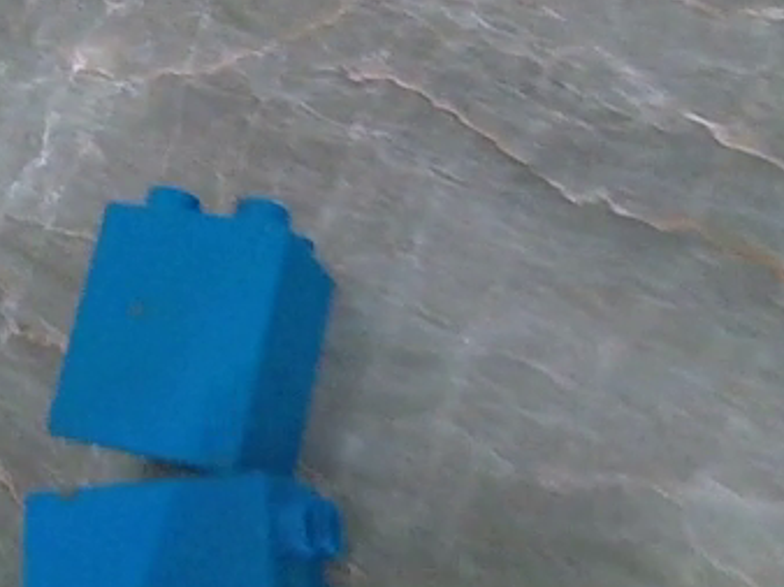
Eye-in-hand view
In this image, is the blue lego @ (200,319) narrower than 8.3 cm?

Yes

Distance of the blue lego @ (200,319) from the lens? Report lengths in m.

0.138

